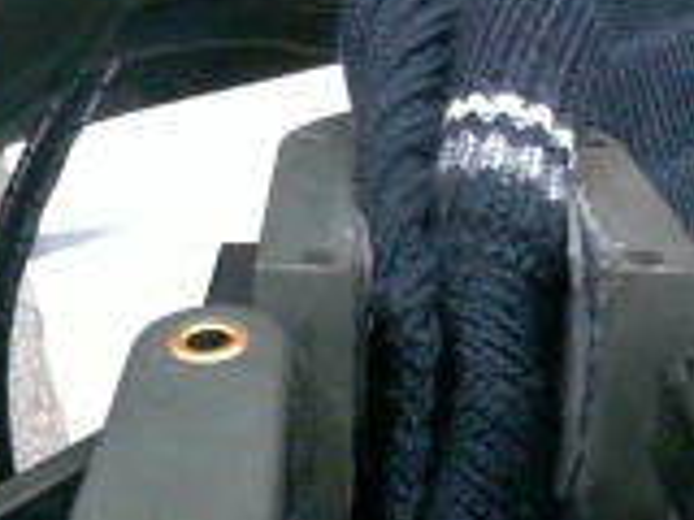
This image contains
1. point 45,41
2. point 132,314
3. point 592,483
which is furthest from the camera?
point 132,314

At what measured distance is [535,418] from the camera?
9.1 cm

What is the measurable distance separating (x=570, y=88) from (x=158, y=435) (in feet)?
0.19

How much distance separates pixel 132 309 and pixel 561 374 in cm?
17.3

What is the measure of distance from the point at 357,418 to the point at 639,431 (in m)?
0.03

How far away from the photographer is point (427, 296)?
8.9 centimetres

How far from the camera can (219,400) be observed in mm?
67

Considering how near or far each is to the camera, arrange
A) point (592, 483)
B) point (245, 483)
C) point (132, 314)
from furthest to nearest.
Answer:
point (132, 314) → point (592, 483) → point (245, 483)

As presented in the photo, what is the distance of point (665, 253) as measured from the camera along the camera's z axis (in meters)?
0.08

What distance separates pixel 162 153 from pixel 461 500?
21.1cm

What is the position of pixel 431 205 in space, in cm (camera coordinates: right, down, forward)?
(0.8, -0.5, 9.2)

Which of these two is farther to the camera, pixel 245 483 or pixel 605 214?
pixel 605 214

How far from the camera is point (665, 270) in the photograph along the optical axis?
0.08 metres

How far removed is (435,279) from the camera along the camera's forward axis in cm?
9.0

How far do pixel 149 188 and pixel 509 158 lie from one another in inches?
7.79

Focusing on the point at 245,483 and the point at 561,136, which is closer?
the point at 245,483

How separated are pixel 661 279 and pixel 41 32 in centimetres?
10.2

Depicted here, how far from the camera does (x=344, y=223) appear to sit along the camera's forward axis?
0.09 m

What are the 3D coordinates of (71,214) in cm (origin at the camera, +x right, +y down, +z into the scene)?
(-7.8, -1.3, 26.9)

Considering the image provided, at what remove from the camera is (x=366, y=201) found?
9.5 centimetres

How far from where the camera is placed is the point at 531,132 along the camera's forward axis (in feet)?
0.30

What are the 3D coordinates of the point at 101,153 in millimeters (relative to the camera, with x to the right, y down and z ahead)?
(-73, -32, 283)

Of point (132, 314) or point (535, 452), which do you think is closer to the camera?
point (535, 452)
